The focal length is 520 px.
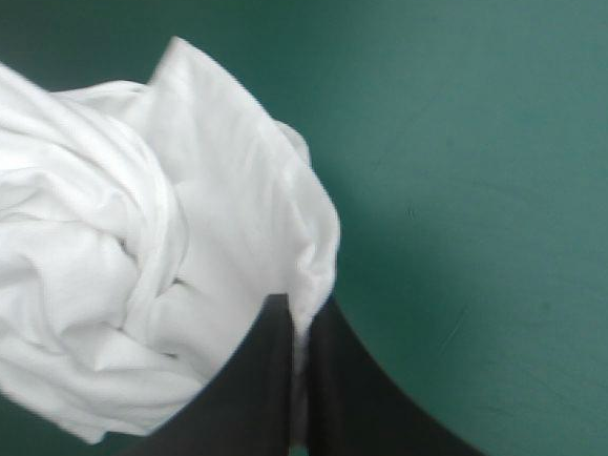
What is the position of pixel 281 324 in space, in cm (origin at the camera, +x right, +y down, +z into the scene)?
(-0.4, 1.9, 10.2)

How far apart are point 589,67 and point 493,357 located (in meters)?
0.14

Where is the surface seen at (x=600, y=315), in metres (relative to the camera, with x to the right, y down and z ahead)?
(0.130, 0.038, 0.236)

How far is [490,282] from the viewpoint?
0.24m

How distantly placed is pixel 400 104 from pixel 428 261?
0.248 ft

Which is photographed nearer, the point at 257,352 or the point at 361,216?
the point at 257,352

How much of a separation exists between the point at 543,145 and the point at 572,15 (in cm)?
5.8

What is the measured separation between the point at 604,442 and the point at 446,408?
0.07 m

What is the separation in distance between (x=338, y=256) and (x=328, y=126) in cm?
6.4

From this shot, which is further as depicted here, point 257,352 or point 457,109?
point 457,109

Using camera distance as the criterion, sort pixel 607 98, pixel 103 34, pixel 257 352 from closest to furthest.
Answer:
pixel 257 352
pixel 607 98
pixel 103 34

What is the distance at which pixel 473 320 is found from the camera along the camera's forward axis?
24.6cm

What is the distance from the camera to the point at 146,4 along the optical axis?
10.52 inches

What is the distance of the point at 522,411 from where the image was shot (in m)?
0.24

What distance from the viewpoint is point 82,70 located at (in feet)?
0.91

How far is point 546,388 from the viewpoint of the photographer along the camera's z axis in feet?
0.80

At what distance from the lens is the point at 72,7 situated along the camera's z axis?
0.906 feet

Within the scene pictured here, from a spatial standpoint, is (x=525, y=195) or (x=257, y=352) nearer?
(x=257, y=352)

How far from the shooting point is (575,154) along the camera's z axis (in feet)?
0.76

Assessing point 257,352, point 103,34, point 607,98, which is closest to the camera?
point 257,352

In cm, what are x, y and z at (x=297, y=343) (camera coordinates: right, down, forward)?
(-0.1, 2.3, 10.5)

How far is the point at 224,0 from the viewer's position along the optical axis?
258 millimetres

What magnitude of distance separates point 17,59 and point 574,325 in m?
0.32
